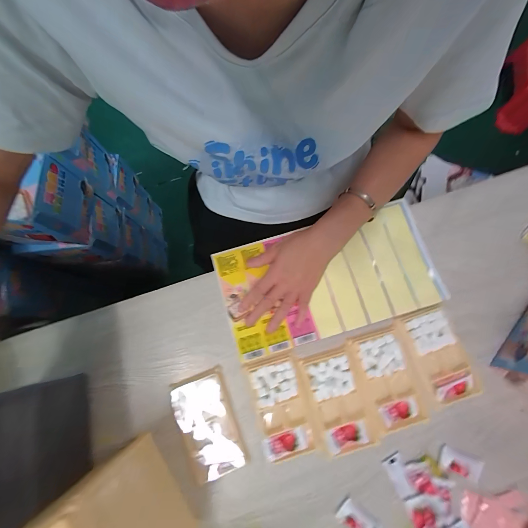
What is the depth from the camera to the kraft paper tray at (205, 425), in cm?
36.2
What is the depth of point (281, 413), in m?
0.355
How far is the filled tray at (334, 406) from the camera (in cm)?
36.1
